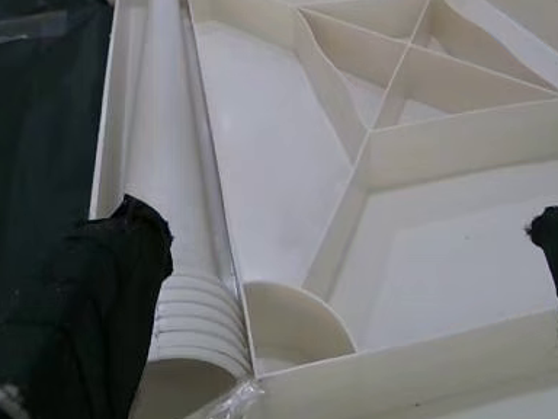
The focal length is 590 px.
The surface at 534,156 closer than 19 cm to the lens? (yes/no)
no
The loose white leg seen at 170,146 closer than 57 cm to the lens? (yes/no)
yes
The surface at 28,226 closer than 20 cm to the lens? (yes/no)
no
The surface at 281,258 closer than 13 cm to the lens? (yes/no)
no
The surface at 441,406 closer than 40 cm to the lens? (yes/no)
yes
